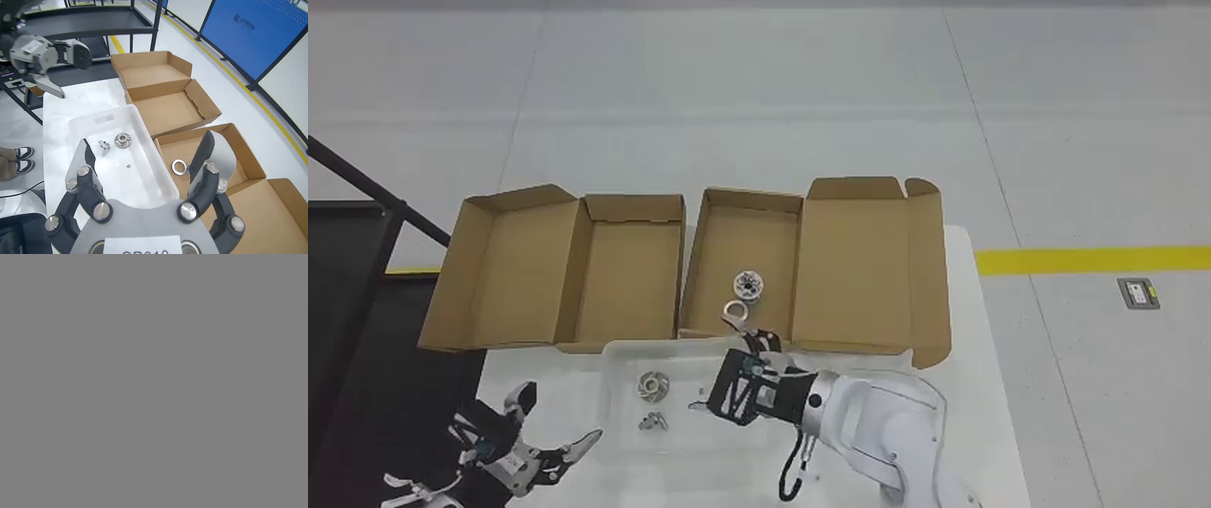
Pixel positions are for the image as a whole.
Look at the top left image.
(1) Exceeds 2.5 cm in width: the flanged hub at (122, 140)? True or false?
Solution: True.
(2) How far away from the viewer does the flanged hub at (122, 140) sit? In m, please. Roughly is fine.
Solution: 0.39 m.
